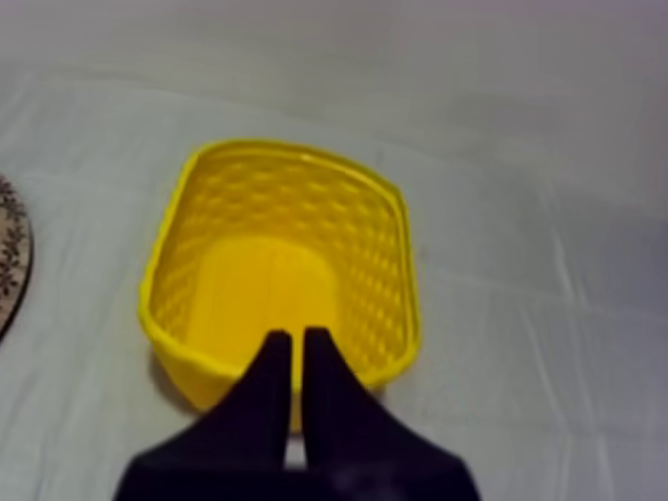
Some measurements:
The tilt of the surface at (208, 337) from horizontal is 2 deg.
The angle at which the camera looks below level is 47 deg.
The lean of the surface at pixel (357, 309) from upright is 17 deg.
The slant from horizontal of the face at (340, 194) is 81 deg.
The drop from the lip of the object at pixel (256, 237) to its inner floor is 4.1 inches.
